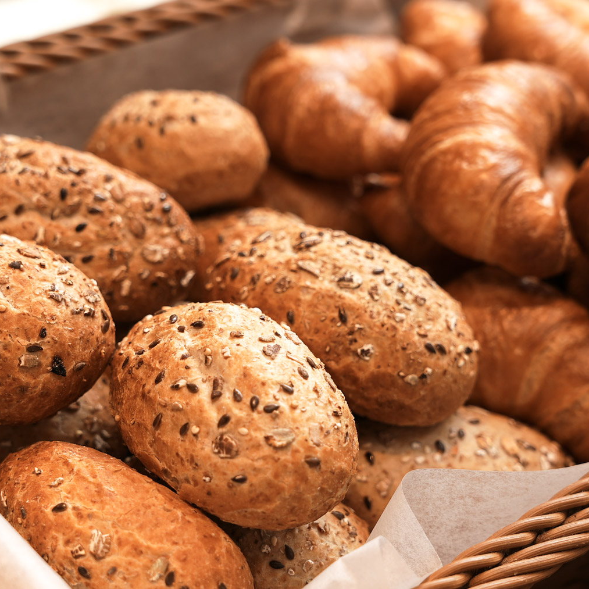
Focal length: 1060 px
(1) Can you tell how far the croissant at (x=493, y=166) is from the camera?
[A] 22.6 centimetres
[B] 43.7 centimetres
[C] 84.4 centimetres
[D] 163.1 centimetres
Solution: B
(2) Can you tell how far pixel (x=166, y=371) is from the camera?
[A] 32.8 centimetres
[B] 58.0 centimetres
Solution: A
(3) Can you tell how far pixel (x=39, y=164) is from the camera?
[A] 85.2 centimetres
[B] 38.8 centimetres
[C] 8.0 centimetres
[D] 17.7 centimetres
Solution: B
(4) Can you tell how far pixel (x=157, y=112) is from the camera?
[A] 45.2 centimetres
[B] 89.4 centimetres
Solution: A
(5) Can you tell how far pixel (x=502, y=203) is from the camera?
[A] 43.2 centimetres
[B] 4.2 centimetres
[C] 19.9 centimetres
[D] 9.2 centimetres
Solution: A
